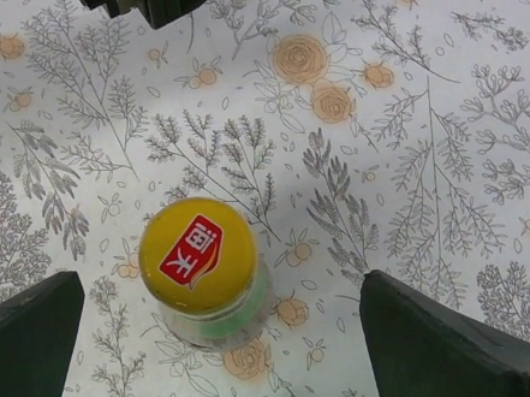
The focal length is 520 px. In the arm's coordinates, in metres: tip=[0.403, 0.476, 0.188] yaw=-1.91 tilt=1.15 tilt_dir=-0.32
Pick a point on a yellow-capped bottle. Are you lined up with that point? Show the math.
Yellow-capped bottle: pixel (203, 270)
Going straight down, the gripper lands at: (218, 279)
Offset right in the image: about -0.003 m
Offset up in the image: about 0.001 m
Image right, in the arm's axes = (cos(yaw), sin(yaw)) = (cos(-1.91), sin(-1.91)) = (-0.333, -0.943)
Image up, in the arm's axes = (-sin(yaw), cos(yaw)) = (0.943, -0.333)
Move = offset right * image right + offset up * image up = -0.003 * (-0.333, -0.943) + 0.001 * (0.943, -0.333) = (0.002, 0.002) m
Target = tip + move = (0.403, 0.476) + (0.002, 0.002) = (0.405, 0.478) m
Length of the move = sqrt(0.002^2 + 0.002^2) = 0.003 m
Lined up (within 0.02 m)? 0.003 < 0.02, so yes
